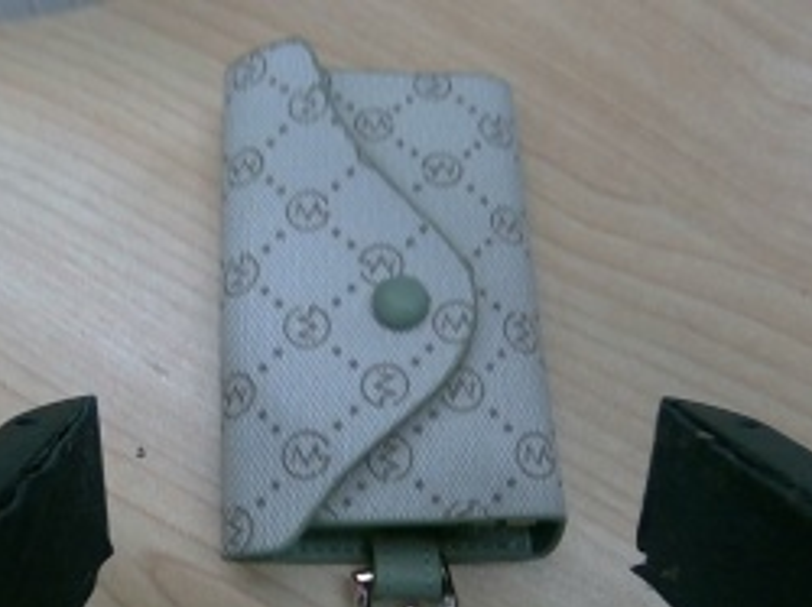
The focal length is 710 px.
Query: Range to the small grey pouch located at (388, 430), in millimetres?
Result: 121 millimetres
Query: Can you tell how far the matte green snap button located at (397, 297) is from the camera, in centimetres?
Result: 12.8 centimetres
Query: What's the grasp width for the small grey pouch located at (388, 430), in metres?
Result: 0.060 metres
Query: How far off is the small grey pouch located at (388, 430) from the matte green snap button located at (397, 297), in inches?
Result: 1.0 inches
